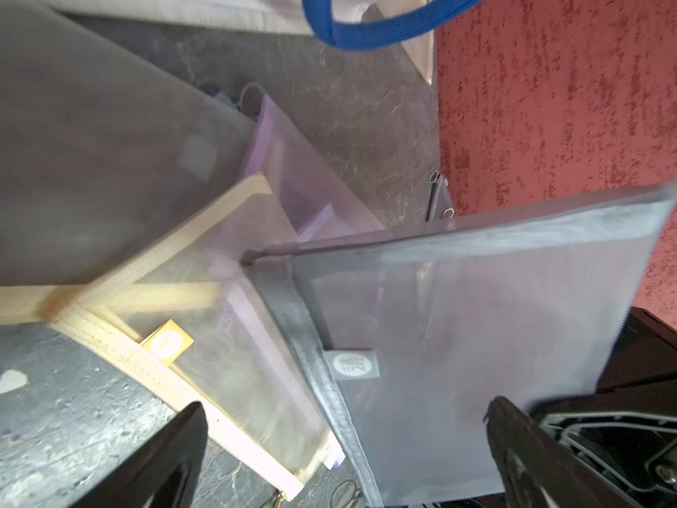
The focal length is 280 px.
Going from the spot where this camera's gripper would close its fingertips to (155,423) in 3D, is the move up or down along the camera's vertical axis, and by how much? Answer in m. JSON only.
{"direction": "down", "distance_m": 0.041}

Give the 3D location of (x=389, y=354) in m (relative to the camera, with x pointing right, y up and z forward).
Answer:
(0.019, -0.036, 0.107)

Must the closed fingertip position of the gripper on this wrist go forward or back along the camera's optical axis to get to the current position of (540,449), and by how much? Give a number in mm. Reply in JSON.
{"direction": "back", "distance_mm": 26}

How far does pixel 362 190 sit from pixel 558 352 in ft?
0.869

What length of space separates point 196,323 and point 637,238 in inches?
8.05

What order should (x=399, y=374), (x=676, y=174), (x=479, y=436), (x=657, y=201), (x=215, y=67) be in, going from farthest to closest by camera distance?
(x=676, y=174) → (x=215, y=67) → (x=479, y=436) → (x=399, y=374) → (x=657, y=201)

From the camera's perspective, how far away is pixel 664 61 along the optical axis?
42.2 cm

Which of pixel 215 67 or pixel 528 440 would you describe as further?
pixel 215 67

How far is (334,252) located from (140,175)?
0.446ft

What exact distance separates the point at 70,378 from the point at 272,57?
0.760 feet

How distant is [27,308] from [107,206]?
5.2cm

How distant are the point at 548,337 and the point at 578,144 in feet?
1.874

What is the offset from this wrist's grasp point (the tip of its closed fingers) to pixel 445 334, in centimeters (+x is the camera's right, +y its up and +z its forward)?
(3.5, 2.3, 0.5)

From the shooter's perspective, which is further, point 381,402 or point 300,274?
point 381,402

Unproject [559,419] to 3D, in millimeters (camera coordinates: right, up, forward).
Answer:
(95, -67, 119)

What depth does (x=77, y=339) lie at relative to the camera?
0.130m

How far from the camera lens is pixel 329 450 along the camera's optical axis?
0.960 feet

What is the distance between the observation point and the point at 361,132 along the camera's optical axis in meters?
0.335

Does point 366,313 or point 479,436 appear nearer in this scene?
point 366,313

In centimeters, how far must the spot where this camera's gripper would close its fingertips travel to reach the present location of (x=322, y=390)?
2.7

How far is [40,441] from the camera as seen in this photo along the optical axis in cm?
12.9

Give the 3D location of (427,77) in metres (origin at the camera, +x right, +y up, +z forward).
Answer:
(0.151, 0.281, 0.477)

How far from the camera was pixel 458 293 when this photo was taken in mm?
90

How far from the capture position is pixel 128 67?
151mm

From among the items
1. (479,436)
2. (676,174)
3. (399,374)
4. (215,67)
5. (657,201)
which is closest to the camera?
(657,201)

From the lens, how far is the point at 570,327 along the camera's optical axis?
9.8 cm

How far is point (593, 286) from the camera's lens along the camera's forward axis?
0.088m
